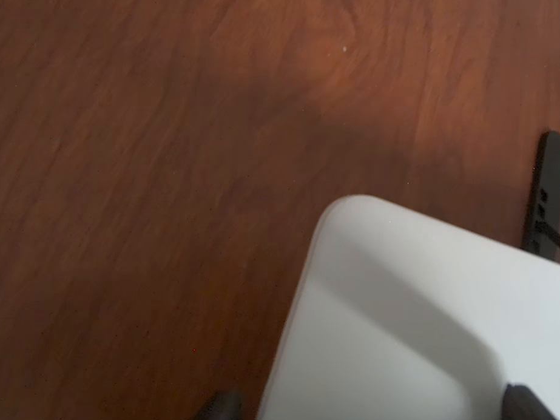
farther one between the point at <84, 256> and the point at <460, 83> = point at <460, 83>
closer to viewer the point at <480, 125> vs the point at <67, 176> = point at <67, 176>
straight-line distance the point at <67, 176> to the point at <480, 125> (centimetres) = 19.4
the point at <76, 89> camera depth (centimetres) = 13.1
